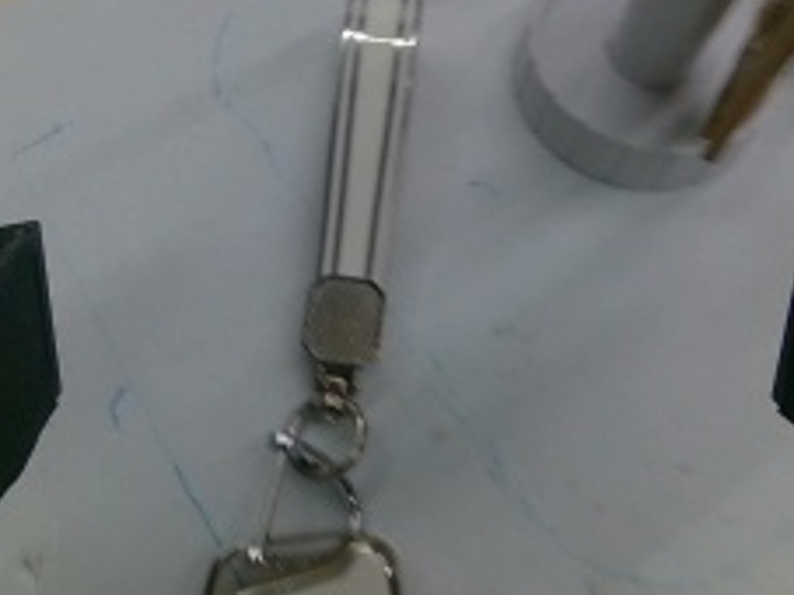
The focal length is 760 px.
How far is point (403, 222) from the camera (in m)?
0.176
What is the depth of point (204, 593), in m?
0.143
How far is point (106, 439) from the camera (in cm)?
15.7
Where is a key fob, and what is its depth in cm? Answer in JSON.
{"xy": [330, 593], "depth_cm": 13.0}
